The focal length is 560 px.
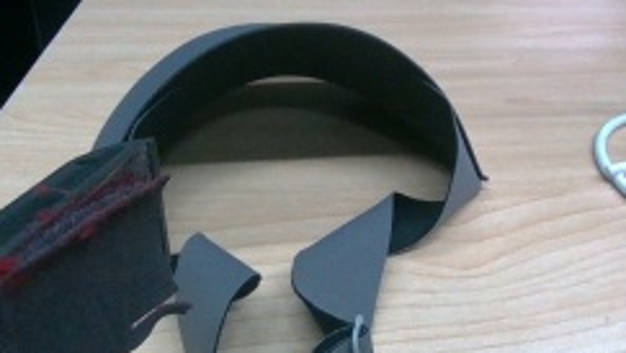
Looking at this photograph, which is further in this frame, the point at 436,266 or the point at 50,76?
the point at 50,76

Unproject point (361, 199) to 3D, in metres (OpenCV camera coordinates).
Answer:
(0.022, 0.010, 0.240)

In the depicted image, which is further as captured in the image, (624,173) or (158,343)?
(624,173)

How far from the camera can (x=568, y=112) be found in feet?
1.011

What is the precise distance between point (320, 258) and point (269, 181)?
0.232 feet

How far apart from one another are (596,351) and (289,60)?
0.157 m

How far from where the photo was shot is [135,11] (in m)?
0.433

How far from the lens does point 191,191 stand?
24.5 centimetres

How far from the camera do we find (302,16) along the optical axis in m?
0.434

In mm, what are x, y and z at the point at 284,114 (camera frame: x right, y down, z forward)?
(-14, -33, 300)

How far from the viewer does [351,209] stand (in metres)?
0.235

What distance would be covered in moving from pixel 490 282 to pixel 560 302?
0.025 metres

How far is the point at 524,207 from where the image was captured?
23.3cm

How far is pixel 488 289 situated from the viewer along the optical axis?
7.63 inches

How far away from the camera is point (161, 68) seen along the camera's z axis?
0.301 m

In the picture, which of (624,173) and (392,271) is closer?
(392,271)

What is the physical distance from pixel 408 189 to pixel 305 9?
253 mm

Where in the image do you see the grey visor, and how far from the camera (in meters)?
(300, 65), 0.239 meters
